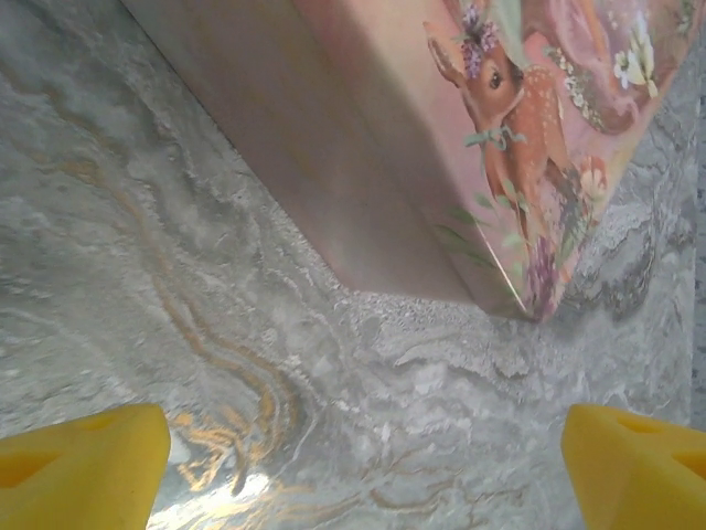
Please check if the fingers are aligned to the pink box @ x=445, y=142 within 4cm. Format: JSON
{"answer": false}
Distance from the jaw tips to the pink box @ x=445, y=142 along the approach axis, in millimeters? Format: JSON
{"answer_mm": 31}
